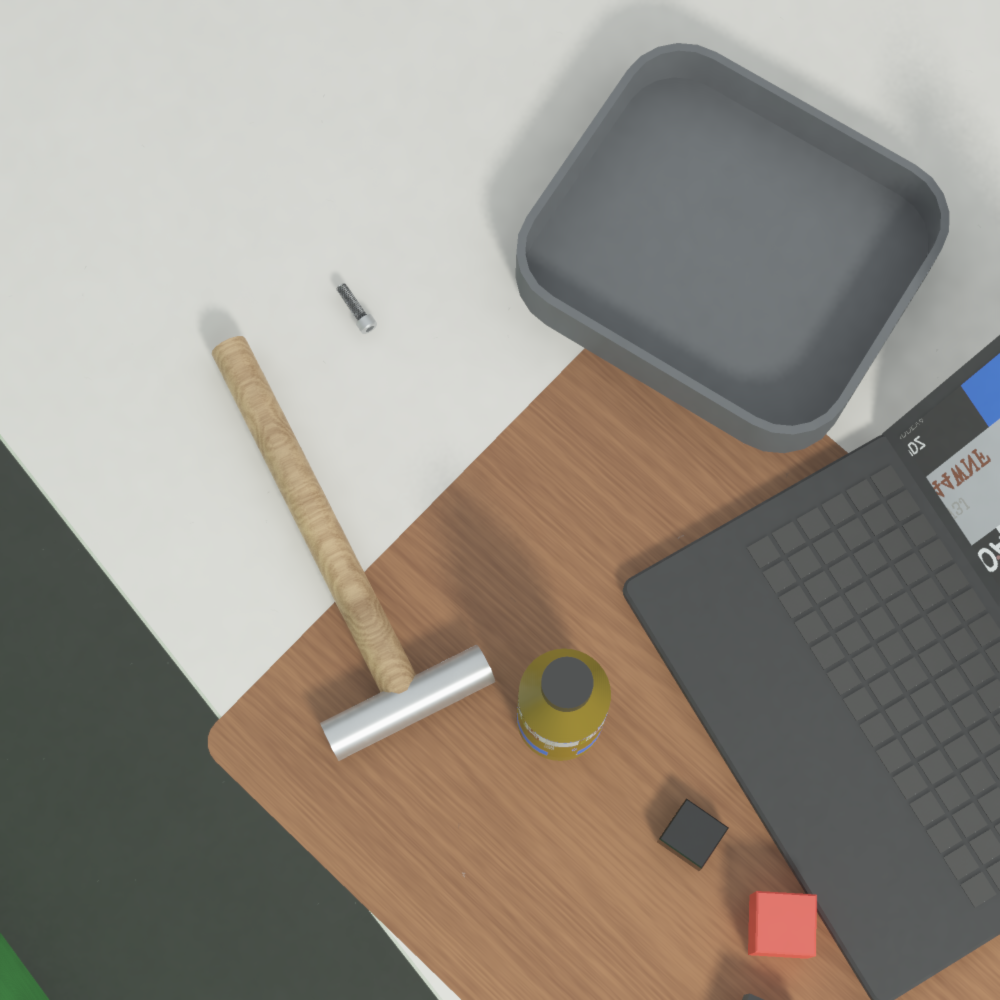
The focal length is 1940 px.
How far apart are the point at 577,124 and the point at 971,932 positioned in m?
0.596

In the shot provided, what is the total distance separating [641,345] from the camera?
1300 millimetres

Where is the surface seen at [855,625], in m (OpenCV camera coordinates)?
(0.226, 0.080, 1.239)

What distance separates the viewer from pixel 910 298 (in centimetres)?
127.0

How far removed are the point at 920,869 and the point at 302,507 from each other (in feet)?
1.470

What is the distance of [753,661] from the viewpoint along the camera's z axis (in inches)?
48.55

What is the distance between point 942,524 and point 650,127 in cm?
33.9

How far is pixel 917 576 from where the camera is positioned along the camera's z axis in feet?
4.094

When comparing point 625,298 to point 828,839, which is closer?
point 828,839

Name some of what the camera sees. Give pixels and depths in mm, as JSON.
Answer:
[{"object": "hammer", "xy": [344, 577], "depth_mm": 1232}, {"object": "cube", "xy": [782, 924], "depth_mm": 1165}]

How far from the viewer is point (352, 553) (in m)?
1.243

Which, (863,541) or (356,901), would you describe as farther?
(356,901)

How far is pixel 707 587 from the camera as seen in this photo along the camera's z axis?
1246 mm

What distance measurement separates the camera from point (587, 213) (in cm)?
132.6

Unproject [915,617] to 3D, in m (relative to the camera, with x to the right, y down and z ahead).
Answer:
(0.265, 0.075, 1.241)

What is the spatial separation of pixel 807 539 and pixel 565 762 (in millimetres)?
212

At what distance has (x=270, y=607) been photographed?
49.33 inches

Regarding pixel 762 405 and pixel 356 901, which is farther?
pixel 356 901
